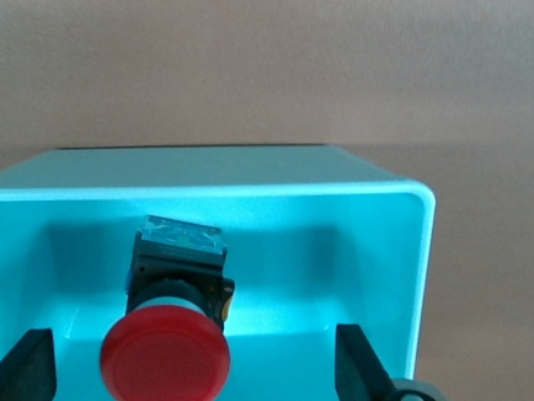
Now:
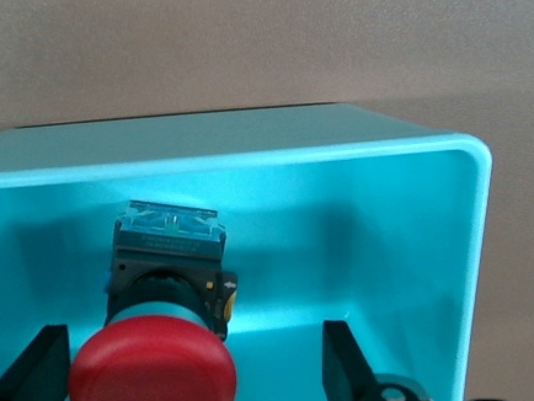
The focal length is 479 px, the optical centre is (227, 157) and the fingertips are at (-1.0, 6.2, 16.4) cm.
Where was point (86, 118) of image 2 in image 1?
[117, 145]
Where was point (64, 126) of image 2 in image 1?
[99, 150]
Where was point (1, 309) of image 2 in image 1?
[36, 296]
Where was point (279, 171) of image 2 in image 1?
[275, 198]
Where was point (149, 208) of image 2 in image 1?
[164, 223]
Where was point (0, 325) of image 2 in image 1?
[34, 310]
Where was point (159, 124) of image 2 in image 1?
[178, 154]
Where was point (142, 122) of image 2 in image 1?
[163, 151]
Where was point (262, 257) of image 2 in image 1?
[256, 269]
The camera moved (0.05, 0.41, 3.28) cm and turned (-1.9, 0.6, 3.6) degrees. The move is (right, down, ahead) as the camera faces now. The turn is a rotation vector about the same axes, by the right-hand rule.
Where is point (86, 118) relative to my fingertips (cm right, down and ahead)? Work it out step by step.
Same point in image 1: (117, 145)
Lens distortion: small
Without the rotation = (117, 145) rotated by (1.9, -0.6, -3.6) degrees = (111, 136)
Parallax in x = 111 - 86 = 25 px
Pixels from centre = 111 - 227 = -116 px
Depth = (focal length * move right - pixels from centre * move ahead) / parallax = (479 * 0.05 - (-116) * 3.28) / 25 = (23.95 - (-380.48)) / 25 = 404.43 / 25 = 16.2 cm
Right of the camera = (x - centre x) * depth / focal length = (86 - 227) * 16.2 / 479 = -4.8 cm
Down from the camera = (y - centre y) * depth / focal length = (118 - 157) * 16.2 / 479 = -1.3 cm
From the fingertips = (right, down, depth) - fingertips = (-4.8, -1.3, 16.2) - (-1.0, 6.2, 16.4) = (-3.8, -7.5, -0.2) cm
Between the fingers? no
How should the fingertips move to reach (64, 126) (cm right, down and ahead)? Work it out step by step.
Same point in image 1: (99, 150)
Lens distortion: small
Without the rotation = (99, 150) rotated by (1.9, -0.6, -3.6) degrees = (93, 142)
Parallax in x = 93 - 64 = 29 px
Pixels from centre = 93 - 227 = -134 px
Depth = (focal length * move right - pixels from centre * move ahead) / parallax = (479 * 0.05 - (-134) * 3.28) / 29 = (23.95 - (-439.52)) / 29 = 463.47 / 29 = 16.0 cm
Right of the camera = (x - centre x) * depth / focal length = (64 - 227) * 16.0 / 479 = -5.4 cm
Down from the camera = (y - centre y) * depth / focal length = (126 - 157) * 16.0 / 479 = -1.0 cm
From the fingertips = (right, down, depth) - fingertips = (-5.4, -1.0, 16.0) - (-1.0, 6.2, 16.4) = (-4.4, -7.2, -0.4) cm
Between the fingers? no
